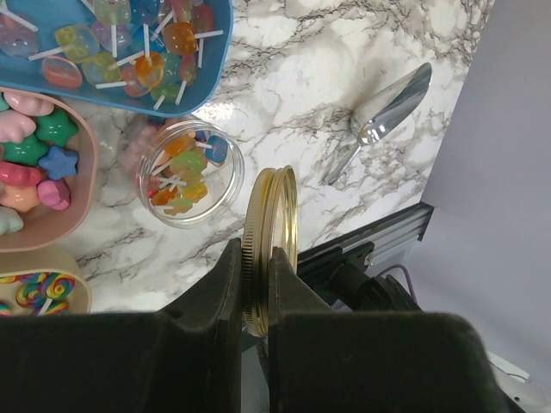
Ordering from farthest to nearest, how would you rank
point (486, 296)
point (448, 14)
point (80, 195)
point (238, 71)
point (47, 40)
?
point (486, 296)
point (448, 14)
point (238, 71)
point (80, 195)
point (47, 40)

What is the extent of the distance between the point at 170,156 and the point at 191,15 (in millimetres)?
100

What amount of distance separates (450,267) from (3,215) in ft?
2.58

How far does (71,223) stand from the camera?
0.752 ft

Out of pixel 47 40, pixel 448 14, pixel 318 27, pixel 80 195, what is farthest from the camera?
pixel 448 14

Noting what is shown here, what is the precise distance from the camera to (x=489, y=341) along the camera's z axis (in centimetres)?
72.2

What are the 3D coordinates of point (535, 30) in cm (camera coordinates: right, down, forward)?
(41.0, -28.7, 53.2)

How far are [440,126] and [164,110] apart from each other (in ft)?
1.75

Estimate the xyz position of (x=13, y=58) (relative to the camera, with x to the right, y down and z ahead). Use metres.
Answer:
(-0.154, -0.088, 0.194)

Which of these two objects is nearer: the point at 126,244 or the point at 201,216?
the point at 126,244

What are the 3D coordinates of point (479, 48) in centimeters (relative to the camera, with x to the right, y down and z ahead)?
(35.9, -28.9, 59.5)

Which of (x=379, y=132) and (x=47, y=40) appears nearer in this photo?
(x=47, y=40)

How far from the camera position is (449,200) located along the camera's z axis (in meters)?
0.71

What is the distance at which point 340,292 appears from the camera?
0.57 metres

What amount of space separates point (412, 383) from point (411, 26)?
0.49m

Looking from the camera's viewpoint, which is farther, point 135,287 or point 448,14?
point 448,14

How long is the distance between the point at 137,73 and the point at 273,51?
5.38 inches

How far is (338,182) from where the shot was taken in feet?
1.59

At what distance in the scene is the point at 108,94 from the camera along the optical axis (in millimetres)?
224

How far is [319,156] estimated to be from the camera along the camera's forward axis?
0.43m

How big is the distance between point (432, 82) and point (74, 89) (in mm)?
496

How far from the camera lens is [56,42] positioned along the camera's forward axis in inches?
8.01

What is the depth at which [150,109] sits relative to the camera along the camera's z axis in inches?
8.89
